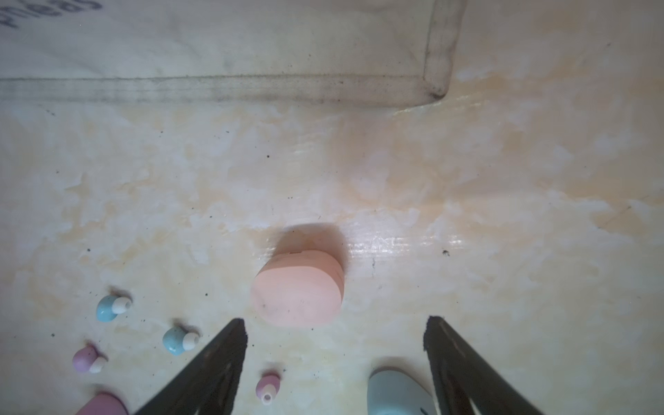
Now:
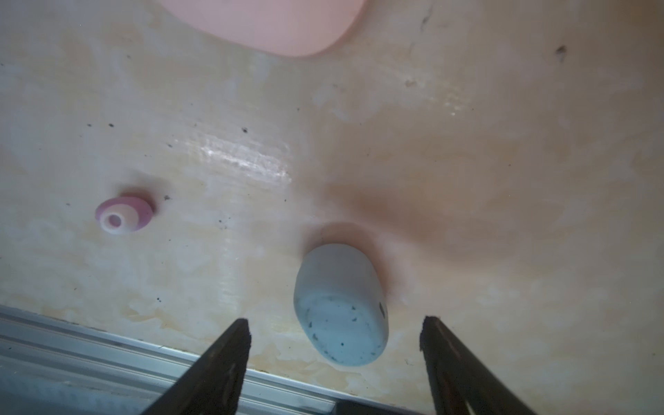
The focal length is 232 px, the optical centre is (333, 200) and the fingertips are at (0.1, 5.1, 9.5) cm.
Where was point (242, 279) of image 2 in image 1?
[338, 405]
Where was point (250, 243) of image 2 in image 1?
[335, 383]
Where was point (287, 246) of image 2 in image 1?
[356, 378]
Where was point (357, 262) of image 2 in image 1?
[400, 380]
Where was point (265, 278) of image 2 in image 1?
[351, 401]
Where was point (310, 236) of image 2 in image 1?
[366, 369]
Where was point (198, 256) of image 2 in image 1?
[309, 397]
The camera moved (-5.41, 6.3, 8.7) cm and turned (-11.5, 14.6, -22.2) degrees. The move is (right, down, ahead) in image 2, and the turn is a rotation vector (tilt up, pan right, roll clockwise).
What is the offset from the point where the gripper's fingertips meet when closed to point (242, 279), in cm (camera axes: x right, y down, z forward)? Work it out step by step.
Same point in image 1: (338, 405)
Lens distortion: small, but non-square pixels can throw off triangulation
Estimated depth ≈ 13.4 cm
Right of the camera ≈ -5.3 cm
Down from the camera ≈ 4.3 cm
From the fingertips = (right, down, depth) − fingertips = (-5.3, 4.3, 13.4) − (0.1, 5.1, 9.5) = (-5.4, -0.8, 3.9) cm
Would the fingertips close on that exact spot? no
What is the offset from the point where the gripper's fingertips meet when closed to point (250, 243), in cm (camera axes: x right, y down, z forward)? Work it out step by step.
Same point in image 1: (335, 383)
Lens distortion: small, but non-square pixels can throw off triangulation
Estimated depth ≈ 12.2 cm
Right of the camera ≈ -4.4 cm
Down from the camera ≈ 2.1 cm
From the fingertips = (right, down, depth) − fingertips = (-4.4, 2.1, 12.2) − (0.1, 5.1, 9.5) = (-4.5, -3.0, 2.7) cm
Would the fingertips close on that exact spot? no
